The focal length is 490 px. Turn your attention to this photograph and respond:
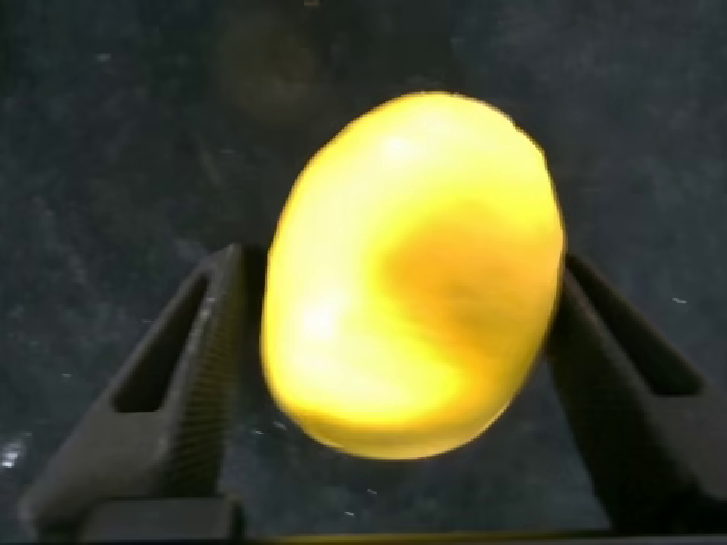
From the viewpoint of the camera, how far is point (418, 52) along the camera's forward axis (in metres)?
0.136

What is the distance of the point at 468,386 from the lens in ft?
0.287

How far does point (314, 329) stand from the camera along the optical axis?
81 mm

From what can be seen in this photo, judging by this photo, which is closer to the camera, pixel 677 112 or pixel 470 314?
pixel 470 314

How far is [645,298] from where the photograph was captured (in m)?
0.165

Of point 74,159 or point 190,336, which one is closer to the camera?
point 190,336

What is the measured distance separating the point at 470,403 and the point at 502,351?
1.1 cm

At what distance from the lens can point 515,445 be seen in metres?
0.159

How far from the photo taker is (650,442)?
71 millimetres

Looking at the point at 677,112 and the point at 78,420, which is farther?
the point at 677,112

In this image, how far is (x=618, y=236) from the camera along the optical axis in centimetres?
16.0

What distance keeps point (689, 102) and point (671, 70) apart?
0.48 inches

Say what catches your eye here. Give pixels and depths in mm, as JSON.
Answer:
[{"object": "yellow lemon", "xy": [409, 273], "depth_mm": 82}]

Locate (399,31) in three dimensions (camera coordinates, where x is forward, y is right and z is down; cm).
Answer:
(13.4, 1.0, -6.6)

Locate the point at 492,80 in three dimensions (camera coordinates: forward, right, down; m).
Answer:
(0.142, 0.037, -0.055)

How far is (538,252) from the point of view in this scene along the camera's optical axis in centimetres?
9.1

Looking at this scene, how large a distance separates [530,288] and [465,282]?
14 mm

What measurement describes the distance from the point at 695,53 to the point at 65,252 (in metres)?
0.195
